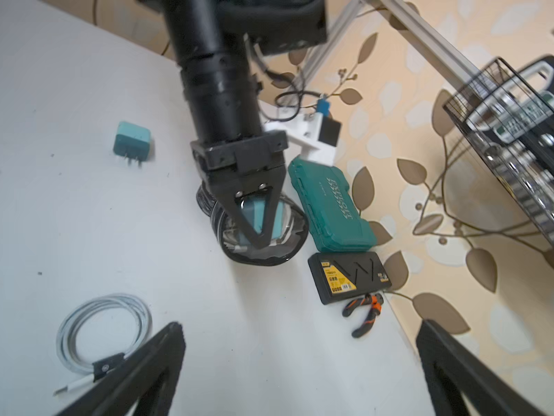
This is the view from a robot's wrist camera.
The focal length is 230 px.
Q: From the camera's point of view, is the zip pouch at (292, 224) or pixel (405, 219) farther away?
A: pixel (405, 219)
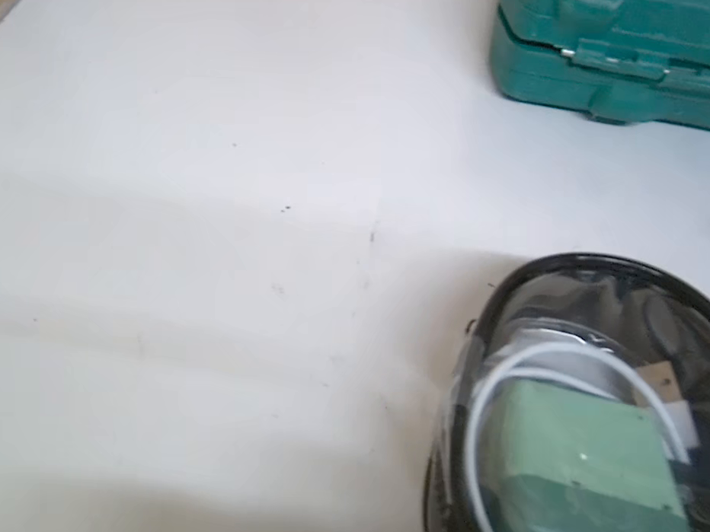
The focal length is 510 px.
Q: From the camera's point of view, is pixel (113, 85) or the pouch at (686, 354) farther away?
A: pixel (113, 85)
